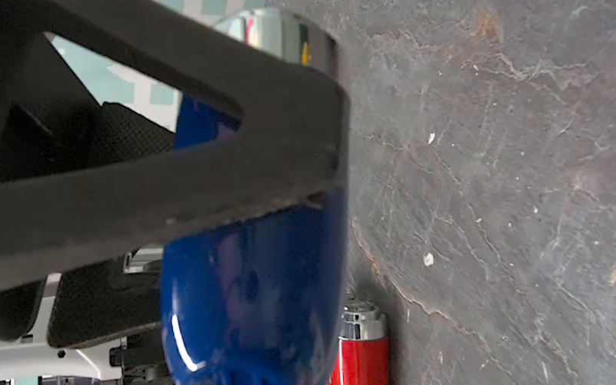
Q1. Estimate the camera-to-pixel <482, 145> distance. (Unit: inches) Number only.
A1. 9.7

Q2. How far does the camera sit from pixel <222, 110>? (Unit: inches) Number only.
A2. 3.2

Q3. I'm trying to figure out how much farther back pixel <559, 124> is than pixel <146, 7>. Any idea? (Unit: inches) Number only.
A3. 5.1

